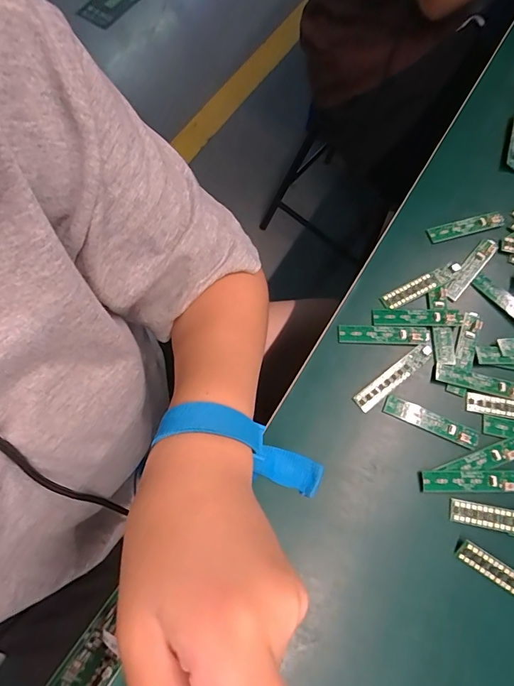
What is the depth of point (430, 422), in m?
0.358
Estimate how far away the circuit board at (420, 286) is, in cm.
40.2
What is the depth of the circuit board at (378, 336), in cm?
38.4
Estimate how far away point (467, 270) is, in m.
0.409
